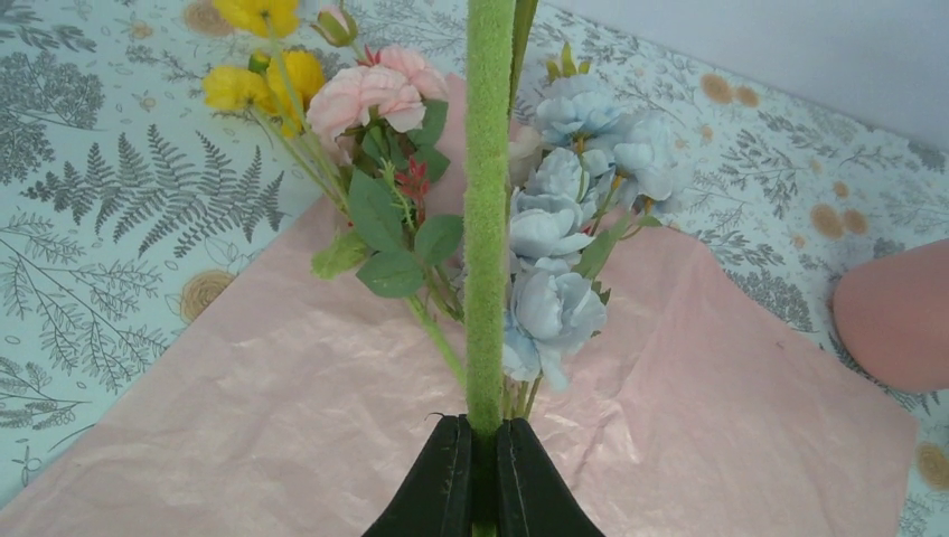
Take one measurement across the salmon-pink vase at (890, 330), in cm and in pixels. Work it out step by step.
True size ≈ 11.4 cm
Edge pixels: (890, 256), (890, 386)
Apparent size = 386 - 256 = 130 px
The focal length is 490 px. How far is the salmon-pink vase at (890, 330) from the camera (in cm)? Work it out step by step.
Distance = focal length × true size / apparent size = 490 × 11.4 / 130 = 43.0 cm
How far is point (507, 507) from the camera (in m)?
0.06
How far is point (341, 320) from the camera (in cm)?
33.2
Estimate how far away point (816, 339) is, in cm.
44.0
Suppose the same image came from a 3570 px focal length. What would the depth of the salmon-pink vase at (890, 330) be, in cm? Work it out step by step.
Distance = focal length × true size / apparent size = 3570 × 11.4 / 130 = 313.1 cm
